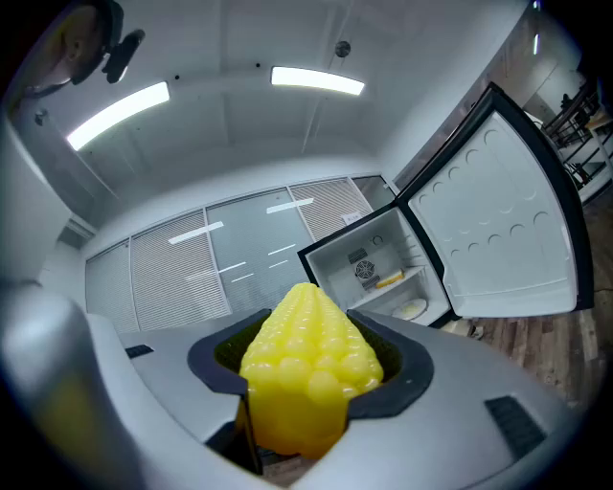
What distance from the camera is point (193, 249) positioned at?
1.346m

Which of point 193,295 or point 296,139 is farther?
point 296,139

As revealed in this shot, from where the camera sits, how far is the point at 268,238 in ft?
5.236

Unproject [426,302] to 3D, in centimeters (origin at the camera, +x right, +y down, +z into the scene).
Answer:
(47.3, 24.5, 45.5)

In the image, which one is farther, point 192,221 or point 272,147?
point 272,147

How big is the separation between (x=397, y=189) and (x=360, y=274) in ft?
8.995

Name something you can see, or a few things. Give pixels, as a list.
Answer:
- corn (306, 374)

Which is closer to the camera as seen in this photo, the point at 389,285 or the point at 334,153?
the point at 389,285

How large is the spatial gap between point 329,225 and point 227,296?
1428 mm

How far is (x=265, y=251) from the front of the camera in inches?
60.20

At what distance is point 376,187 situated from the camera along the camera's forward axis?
2.558 m

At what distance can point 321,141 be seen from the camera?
8.578 feet

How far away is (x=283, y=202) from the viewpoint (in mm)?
1852

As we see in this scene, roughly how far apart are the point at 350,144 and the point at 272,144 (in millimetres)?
1733

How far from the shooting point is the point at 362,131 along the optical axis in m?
2.664

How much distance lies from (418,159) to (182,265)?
3800 millimetres

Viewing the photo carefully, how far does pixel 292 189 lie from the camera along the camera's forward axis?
6.449 feet

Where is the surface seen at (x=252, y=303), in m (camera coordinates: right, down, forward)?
(-0.537, 0.605, 1.285)
